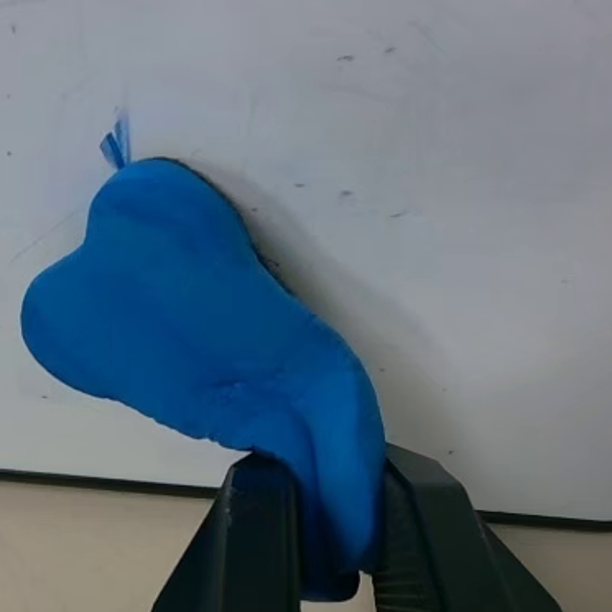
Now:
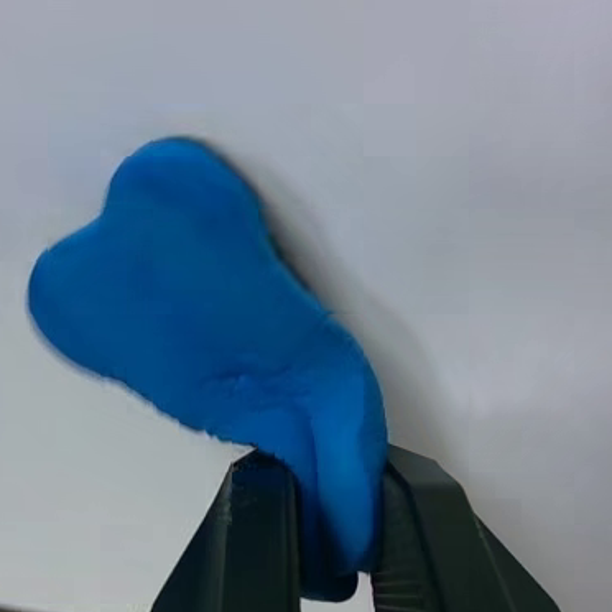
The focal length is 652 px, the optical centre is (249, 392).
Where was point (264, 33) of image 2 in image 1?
out of view
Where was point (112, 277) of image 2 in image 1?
moved
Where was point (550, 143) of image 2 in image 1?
out of view
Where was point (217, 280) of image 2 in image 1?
moved
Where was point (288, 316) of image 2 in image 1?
moved
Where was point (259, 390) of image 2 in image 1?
moved
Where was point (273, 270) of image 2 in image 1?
moved
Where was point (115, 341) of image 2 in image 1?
moved
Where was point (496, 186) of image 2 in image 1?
out of view
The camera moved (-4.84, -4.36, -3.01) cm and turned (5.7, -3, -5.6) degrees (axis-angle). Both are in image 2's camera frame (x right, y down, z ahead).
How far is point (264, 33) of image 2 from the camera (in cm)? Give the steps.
In image 1: out of view, so can't triangulate
Depth by eye ≈ 8.2 cm
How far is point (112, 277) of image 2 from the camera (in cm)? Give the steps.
In image 1: it moved, so can't triangulate
Depth by eye ≈ 9.4 cm
